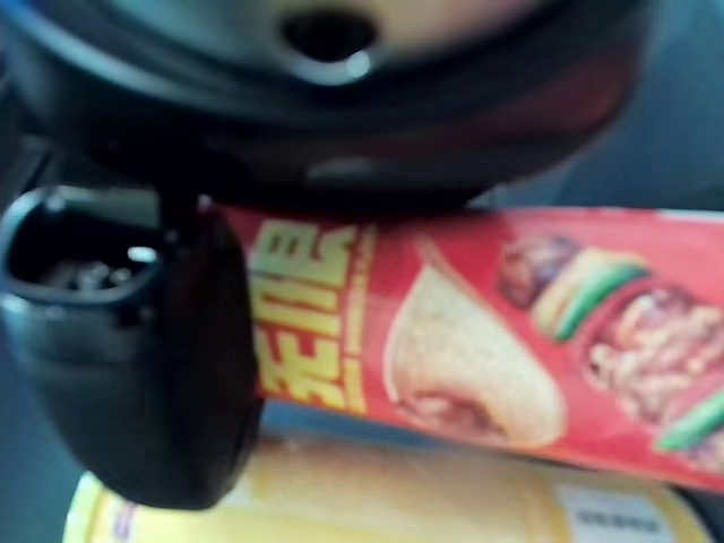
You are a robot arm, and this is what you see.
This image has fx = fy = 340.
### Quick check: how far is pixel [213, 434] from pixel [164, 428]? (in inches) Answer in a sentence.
The vector from pixel [213, 434] to pixel [164, 428] has a length of 0.5 in.

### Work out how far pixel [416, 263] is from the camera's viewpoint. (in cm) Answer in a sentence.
Along the camera's viewing axis, pixel [416, 263] is 7.4 cm out.

